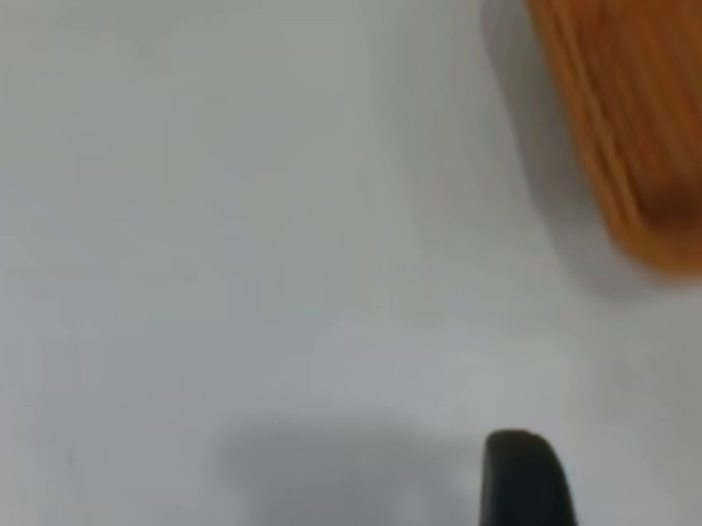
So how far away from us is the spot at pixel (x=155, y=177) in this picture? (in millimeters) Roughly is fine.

About 572 mm.

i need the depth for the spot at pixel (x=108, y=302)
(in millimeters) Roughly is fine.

About 561 mm.

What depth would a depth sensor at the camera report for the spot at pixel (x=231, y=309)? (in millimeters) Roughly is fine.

About 559 mm.

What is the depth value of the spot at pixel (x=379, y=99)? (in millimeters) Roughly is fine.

About 576 mm.

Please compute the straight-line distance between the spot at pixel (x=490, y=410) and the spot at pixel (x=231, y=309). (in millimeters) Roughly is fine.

About 144 mm.

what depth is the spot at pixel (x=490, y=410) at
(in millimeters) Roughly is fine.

About 546 mm.

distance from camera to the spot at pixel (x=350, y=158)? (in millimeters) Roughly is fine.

About 571 mm.

